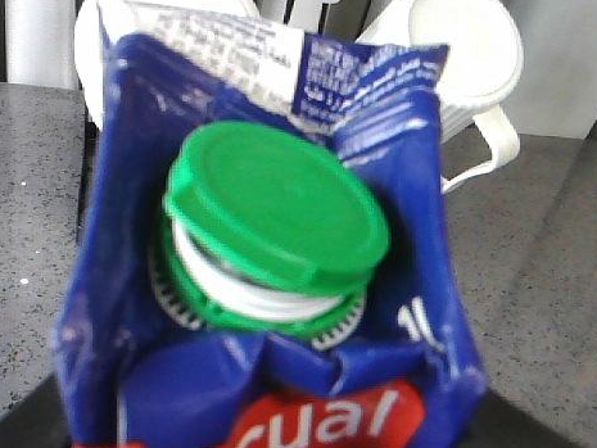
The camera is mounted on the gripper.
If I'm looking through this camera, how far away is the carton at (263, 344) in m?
Around 0.071 m.
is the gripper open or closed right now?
can't tell, no gripper in view
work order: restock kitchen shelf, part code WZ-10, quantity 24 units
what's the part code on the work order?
WZ-10
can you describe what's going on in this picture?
a blue carton with a green cap and part of a red logo fills most of the view, seen up close from near its top. behind it are white mugs, one with its handle showing, on a grey speckled countertop.
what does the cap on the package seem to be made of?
plastic
